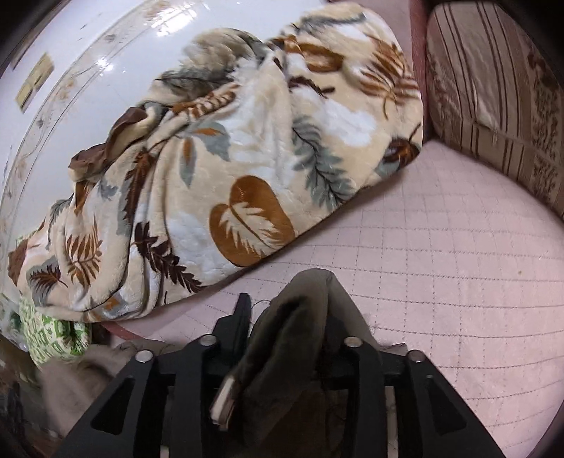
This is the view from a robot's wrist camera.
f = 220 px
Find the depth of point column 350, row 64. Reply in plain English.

Seen from the camera, point column 350, row 64 lies at a depth of 247 mm.

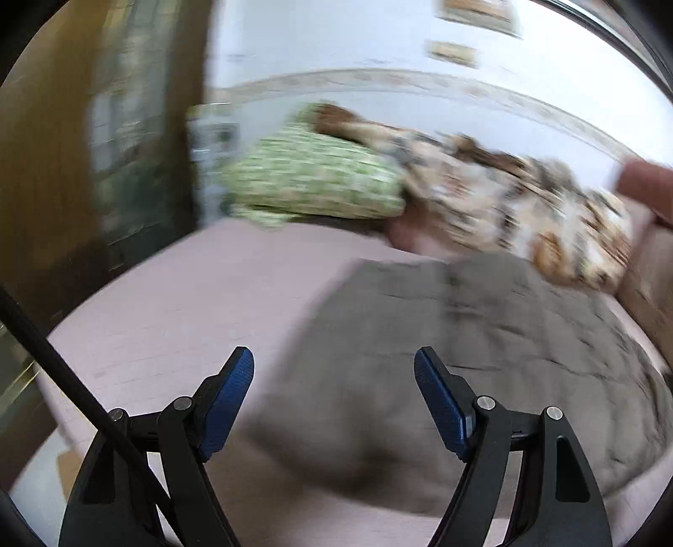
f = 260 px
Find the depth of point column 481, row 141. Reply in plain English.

Seen from the camera, point column 481, row 141 lies at a depth of 739 mm.

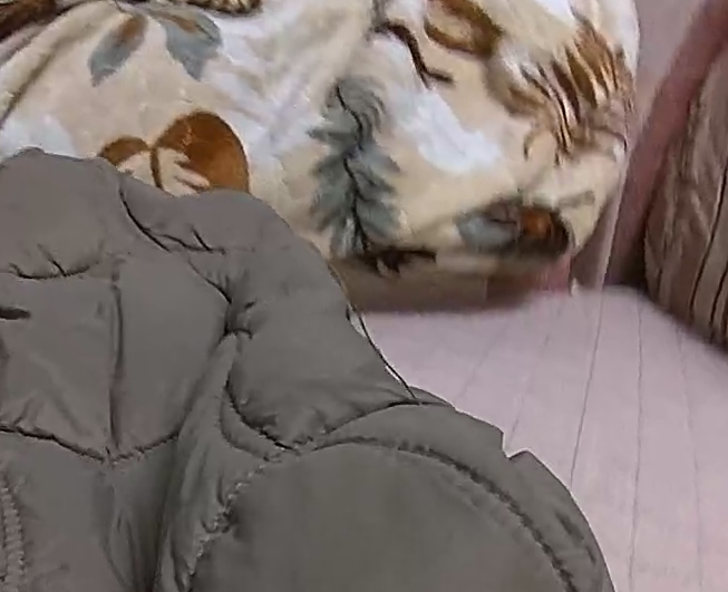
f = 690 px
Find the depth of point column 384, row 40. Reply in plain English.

Seen from the camera, point column 384, row 40 lies at a depth of 492 mm.

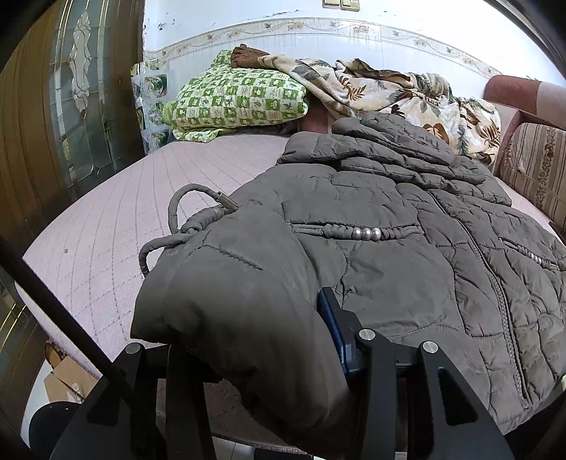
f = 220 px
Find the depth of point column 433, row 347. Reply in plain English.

Seen from the camera, point column 433, row 347 lies at a depth of 61 mm.

